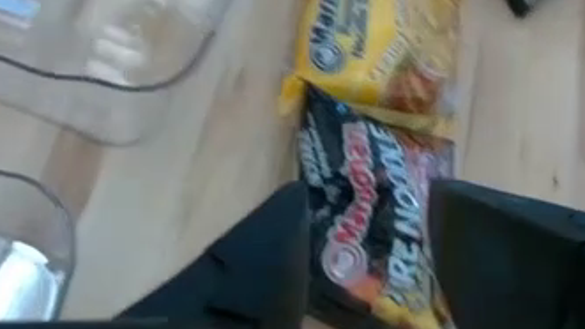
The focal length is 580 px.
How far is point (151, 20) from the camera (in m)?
0.36
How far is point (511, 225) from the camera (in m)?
0.07
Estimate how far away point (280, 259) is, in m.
0.07
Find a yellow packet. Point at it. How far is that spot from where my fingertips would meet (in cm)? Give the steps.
Where the fingertips would meet: at (367, 209), depth ≈ 11.0 cm
Yellow packet: at (377, 32), depth ≈ 38.0 cm
Forward = object depth − fingertip depth = 38.0 − 11.0 = 27.0 cm
Right of the fingertips ≈ 3.1 cm
Down from the fingertips ≈ -6.9 cm
Straight-line distance = √(forward² + right² + down²) = √(27.0² + 3.1² + (-6.9)²) = 28.0 cm
